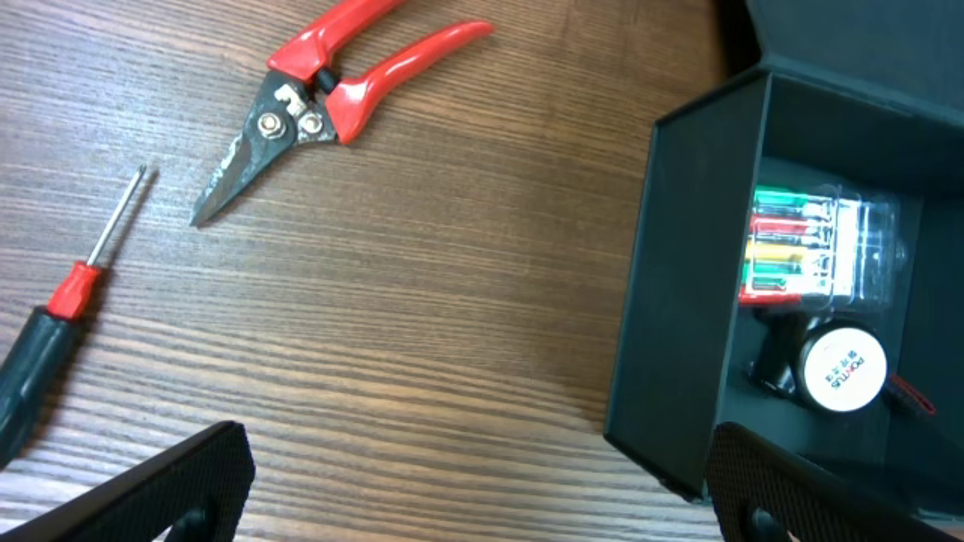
Operator: am I lined up on the pliers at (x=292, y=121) to within 40 mm
Answer yes or no.
Robot: no
Operator: Can you tell me the distance from the gripper's fingers to the screwdriver? Give it in millimetres. No need to be exact. Leave out the unit.
Robot: 214
Operator: tool tip to the box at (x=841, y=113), in tool frame
Give it in millimetres. No need to be exact. Leave out the unit. Positive means left and up and forward.
Robot: -165, 40, 161
Operator: How far ahead, along the approach direction, is the pliers from the gripper fingers? Give it in millimetres. No need to be exact. Leave out the unit.
Robot: 163
